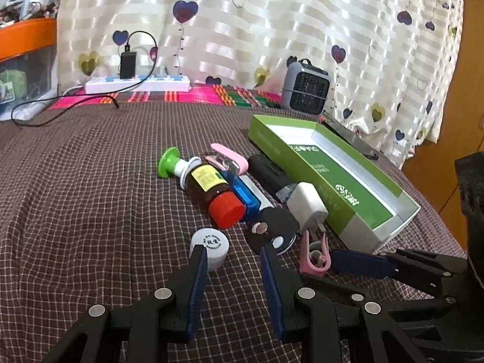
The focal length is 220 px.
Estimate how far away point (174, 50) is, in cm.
48.3
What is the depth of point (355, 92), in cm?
65.1
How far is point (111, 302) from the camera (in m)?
0.114
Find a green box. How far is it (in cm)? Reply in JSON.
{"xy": [369, 208], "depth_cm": 25.6}
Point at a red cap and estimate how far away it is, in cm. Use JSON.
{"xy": [227, 209], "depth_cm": 17.3}
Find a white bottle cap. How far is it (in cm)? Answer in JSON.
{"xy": [213, 239], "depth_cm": 15.6}
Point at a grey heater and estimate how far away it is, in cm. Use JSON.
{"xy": [307, 84], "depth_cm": 44.8}
